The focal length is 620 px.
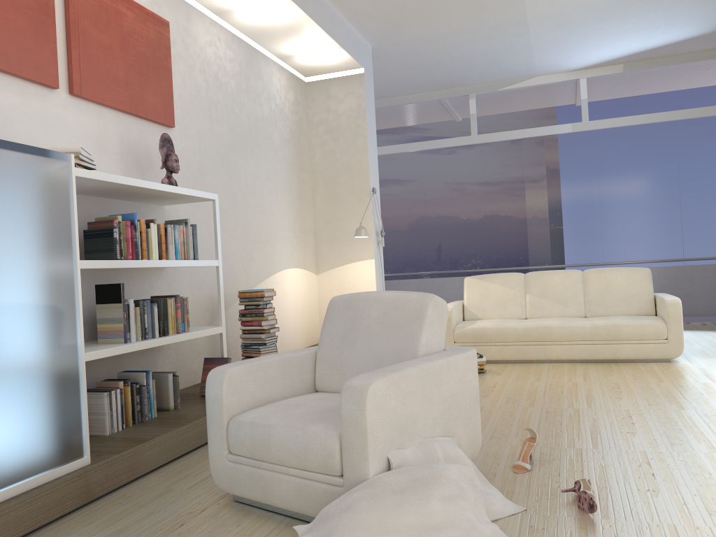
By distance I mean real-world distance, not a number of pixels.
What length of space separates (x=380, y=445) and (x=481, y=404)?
2.21 m

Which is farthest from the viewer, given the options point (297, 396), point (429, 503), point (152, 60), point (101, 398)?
point (152, 60)

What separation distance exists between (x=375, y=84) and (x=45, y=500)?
24.1ft

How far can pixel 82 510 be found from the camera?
8.74 ft

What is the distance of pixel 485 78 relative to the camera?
28.8ft

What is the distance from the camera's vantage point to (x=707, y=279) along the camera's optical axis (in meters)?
8.18

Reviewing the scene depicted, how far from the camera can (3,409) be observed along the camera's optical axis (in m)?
2.38

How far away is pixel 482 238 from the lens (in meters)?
14.9

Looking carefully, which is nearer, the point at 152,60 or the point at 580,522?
the point at 580,522

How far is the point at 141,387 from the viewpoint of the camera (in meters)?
3.56

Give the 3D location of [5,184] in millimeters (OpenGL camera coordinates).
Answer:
(-1390, 332, -2443)

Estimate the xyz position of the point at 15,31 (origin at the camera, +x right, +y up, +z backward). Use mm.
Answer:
(-1828, 1266, -3306)

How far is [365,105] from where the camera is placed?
6.95 meters

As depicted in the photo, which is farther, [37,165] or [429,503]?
[37,165]

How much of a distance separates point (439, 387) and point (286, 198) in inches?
168

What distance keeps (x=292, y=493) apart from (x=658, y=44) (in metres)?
7.61

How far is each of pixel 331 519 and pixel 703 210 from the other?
787cm

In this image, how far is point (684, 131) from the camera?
27.1 ft

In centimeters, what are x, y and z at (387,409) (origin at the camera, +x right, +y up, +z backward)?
(11, -51, -226)

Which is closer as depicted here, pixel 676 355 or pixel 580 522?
pixel 580 522

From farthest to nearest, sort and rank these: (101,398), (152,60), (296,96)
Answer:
(296,96), (152,60), (101,398)

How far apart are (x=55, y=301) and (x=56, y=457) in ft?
2.16

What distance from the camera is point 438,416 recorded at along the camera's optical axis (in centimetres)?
253
